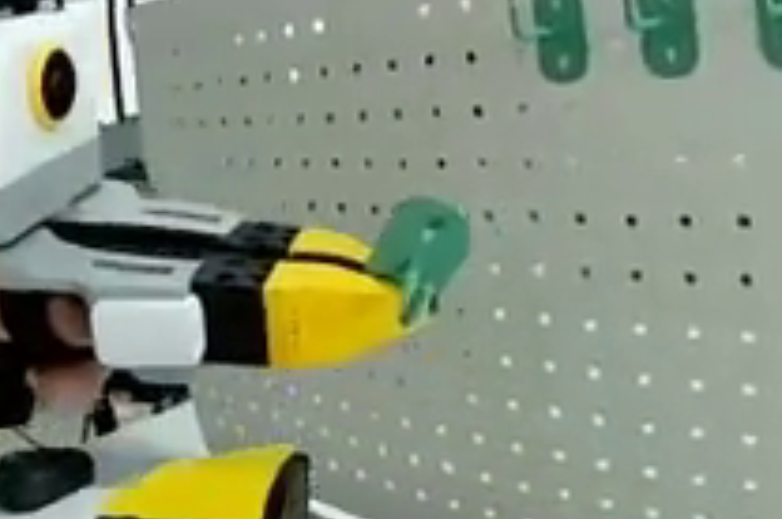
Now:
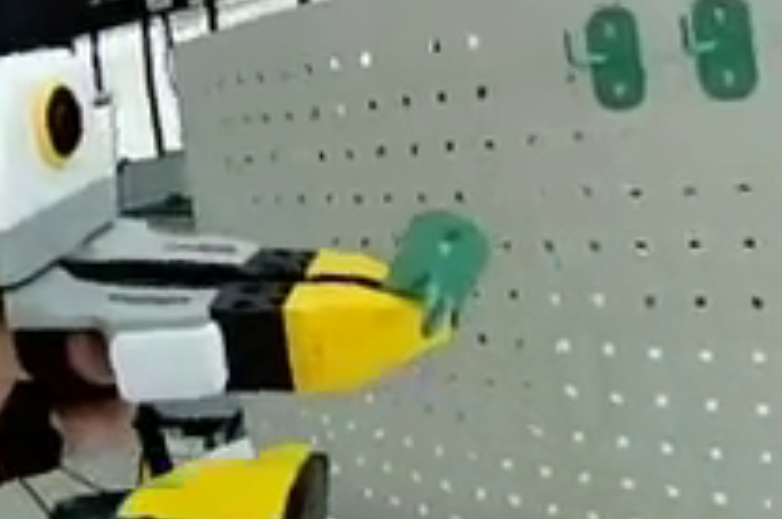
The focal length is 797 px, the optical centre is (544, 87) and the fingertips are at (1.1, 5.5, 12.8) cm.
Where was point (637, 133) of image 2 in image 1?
[579, 107]
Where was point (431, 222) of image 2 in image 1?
[415, 210]
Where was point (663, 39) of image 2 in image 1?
[608, 15]
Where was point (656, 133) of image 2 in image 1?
[597, 107]
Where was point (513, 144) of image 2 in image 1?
[458, 114]
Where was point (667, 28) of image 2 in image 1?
[612, 4]
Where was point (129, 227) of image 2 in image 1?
[115, 190]
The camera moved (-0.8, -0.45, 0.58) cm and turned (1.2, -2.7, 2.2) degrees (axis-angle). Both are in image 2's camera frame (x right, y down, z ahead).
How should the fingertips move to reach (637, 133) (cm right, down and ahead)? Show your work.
Match in image 1: (579, 107)
Lens distortion: small
With the camera's turn undone = (579, 107) rotated by (-1.2, 2.7, -2.2) degrees = (618, 122)
Shift in x = 618 - 637 = -19 px
Pixels from centre = 618 - 544 = 74 px
Depth = (focal length * move right - pixels from centre * move ahead) / shift = (797 * (-0.8) - 74 * 0.58) / (-19) = (-637.6 - 42.92) / (-19) = -680.52 / (-19) = 35.8 cm
Right of the camera = (x - centre x) * depth / focal length = (637 - 544) * 35.8 / 797 = 4.2 cm
Down from the camera = (y - centre y) * depth / focal length = (133 - 87) * 35.8 / 797 = 2.1 cm
From the fingertips = (right, down, depth) - fingertips = (4.2, 2.1, 35.8) - (1.1, 5.5, 12.8) = (3.1, -3.4, 23.0) cm
Is that point where the fingertips would close? no
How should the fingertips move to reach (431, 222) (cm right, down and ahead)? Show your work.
Match in image 1: (415, 210)
Lens distortion: too large to triangulate
Depth ~ 22.7 cm
Right of the camera = (x - centre x) * depth / focal length = (431 - 544) * 22.7 / 797 = -3.2 cm
Down from the camera = (y - centre y) * depth / focal length = (222 - 87) * 22.7 / 797 = 3.8 cm
From the fingertips = (right, down, depth) - fingertips = (-3.2, 3.8, 22.7) - (1.1, 5.5, 12.8) = (-4.3, -1.7, 9.9) cm
Is that point where the fingertips would close? no
